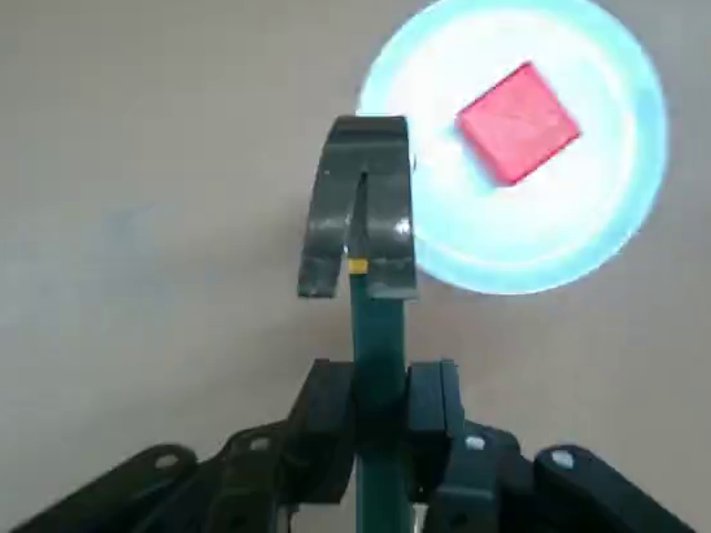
Can you estimate how wide the small red wooden cube actually is? Roughly is fine.
=> 51 mm
Find the depth of the dark-green-handled metal hammer. Roughly is fine.
=> 120 mm
Find the real distance, not the image one, between the small red wooden cube at pixel (x=519, y=125) and the dark-green-handled metal hammer at pixel (x=380, y=345). Roughly is fine.
=> 181 mm
So how far away from us is the small red wooden cube in this picture? Roughly is fine.
=> 268 mm
